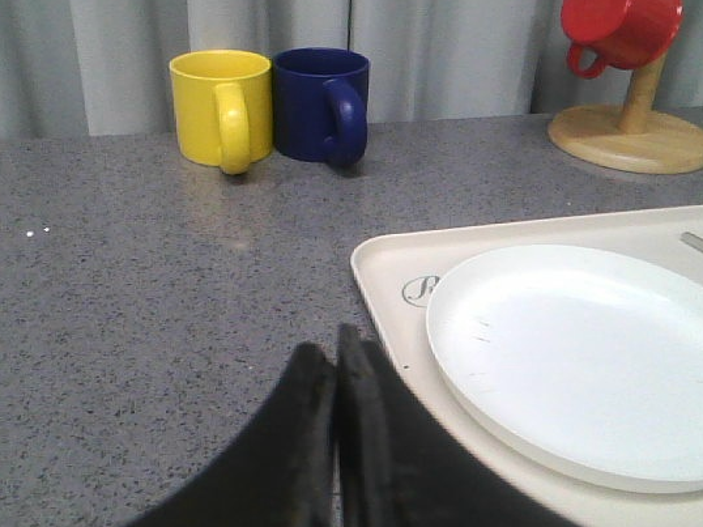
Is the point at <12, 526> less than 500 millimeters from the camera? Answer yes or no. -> Yes.
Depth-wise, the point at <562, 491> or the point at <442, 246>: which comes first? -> point at <562, 491>
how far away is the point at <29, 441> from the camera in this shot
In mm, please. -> 305
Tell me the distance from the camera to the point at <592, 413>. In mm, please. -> 331
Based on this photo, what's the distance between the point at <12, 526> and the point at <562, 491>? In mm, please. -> 237
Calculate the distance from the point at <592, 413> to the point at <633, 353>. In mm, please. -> 60
